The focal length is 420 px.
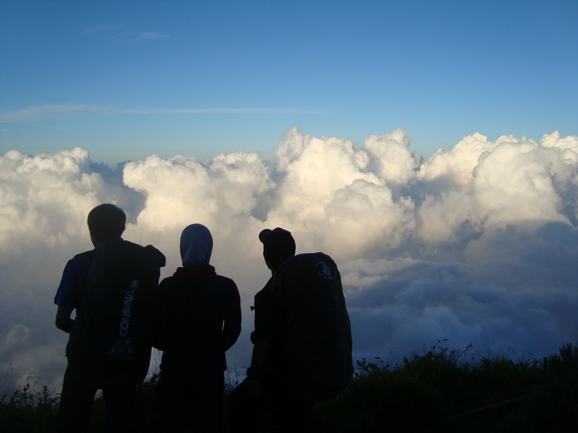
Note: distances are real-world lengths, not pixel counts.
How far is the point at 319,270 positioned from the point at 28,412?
3.23 metres

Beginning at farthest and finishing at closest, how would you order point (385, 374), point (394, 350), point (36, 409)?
point (394, 350) → point (385, 374) → point (36, 409)

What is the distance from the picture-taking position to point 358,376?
481cm

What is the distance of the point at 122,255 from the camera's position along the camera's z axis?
108 inches

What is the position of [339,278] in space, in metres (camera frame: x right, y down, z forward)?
(0.34, 0.43, 2.88)

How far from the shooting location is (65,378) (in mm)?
2752

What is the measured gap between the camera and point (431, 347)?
577 cm

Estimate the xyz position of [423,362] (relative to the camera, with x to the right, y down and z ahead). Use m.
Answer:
(1.75, 1.89, 5.41)

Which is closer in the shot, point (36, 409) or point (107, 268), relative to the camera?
point (107, 268)

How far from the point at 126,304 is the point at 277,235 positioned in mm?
1096

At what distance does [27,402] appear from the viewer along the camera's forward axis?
4266mm

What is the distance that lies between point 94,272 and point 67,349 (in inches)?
21.9

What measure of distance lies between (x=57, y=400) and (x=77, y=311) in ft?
7.03

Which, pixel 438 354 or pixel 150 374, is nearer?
pixel 150 374

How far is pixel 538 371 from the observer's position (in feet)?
16.7

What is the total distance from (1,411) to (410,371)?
4.30 meters

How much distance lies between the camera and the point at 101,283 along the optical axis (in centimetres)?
267

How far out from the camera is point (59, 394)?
13.9 feet

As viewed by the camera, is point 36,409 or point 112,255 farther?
point 36,409

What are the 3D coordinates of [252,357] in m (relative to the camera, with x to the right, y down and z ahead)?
(-0.25, 0.95, 2.80)

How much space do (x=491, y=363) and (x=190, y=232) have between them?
14.7 feet

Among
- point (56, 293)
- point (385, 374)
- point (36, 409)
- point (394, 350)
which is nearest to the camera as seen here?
point (56, 293)

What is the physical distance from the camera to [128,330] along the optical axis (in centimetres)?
272
